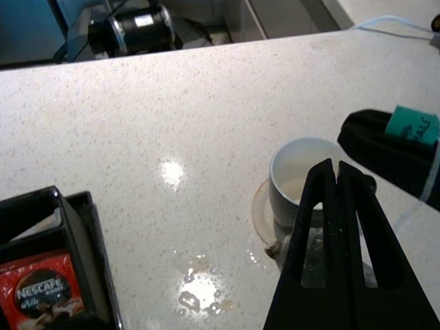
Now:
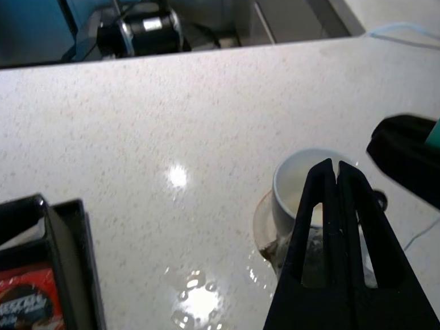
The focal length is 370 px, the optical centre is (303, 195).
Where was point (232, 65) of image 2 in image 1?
[226, 60]
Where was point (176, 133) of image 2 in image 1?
[175, 127]
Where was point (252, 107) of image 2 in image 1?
[246, 100]
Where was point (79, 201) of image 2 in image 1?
[87, 193]
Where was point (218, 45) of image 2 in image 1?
[209, 39]
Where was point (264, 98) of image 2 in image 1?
[258, 92]
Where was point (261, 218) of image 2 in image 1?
[259, 205]
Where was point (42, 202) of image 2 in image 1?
[57, 193]
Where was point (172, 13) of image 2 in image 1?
[163, 9]
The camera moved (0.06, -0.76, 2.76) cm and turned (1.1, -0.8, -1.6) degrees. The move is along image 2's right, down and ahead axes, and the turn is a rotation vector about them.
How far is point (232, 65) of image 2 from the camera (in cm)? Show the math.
Same point in image 1: (226, 60)
Lens distortion: small
Corrected for the turn = (226, 60) rotated by (-1.1, 0.8, 1.6) degrees = (236, 66)
Shift in x = 236 - 232 = 4 px, too small to triangulate
Depth ≈ 56.6 cm
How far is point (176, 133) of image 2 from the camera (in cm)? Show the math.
Same point in image 1: (175, 127)
Lens distortion: small
Corrected for the turn = (175, 127) rotated by (-1.1, 0.8, 1.6) degrees = (183, 131)
Shift in x = 183 - 176 = 7 px, too small to triangulate
Depth ≈ 48.0 cm
